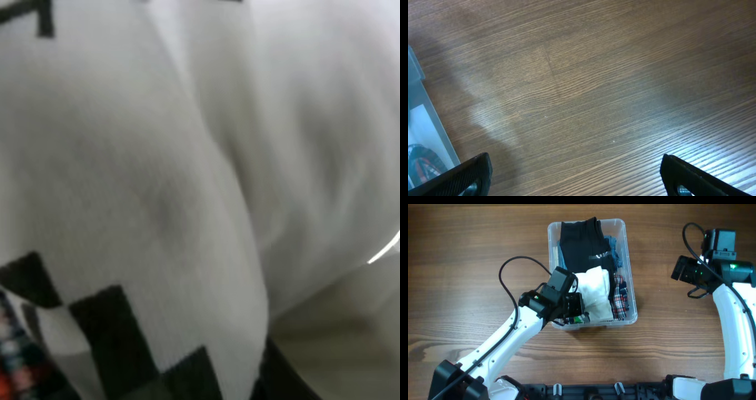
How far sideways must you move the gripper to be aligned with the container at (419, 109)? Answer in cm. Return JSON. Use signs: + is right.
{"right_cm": -26.2}

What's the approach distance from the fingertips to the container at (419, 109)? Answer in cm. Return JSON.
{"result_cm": 17.6}

